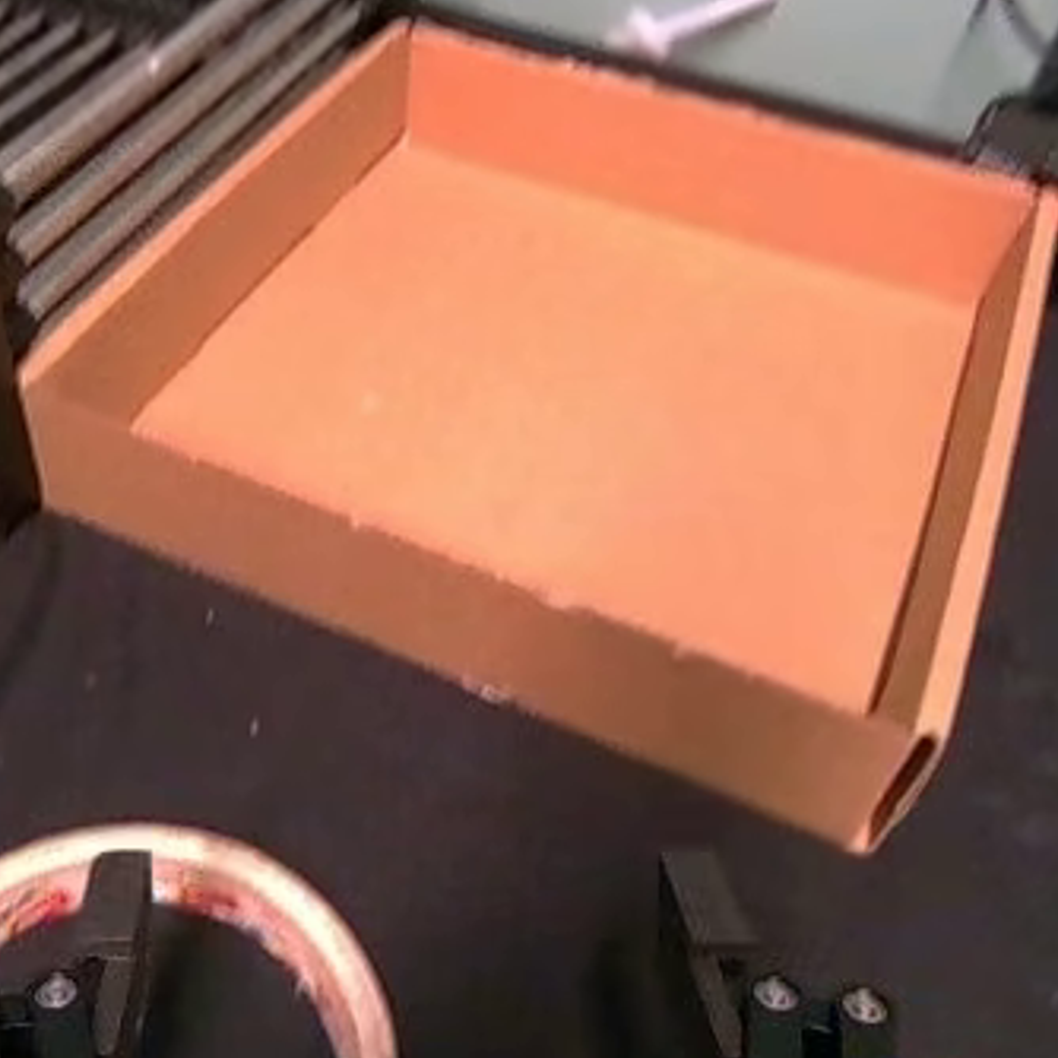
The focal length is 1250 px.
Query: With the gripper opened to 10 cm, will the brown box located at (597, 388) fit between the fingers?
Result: no
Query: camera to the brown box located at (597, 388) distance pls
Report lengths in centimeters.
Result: About 33.6 cm from the camera.
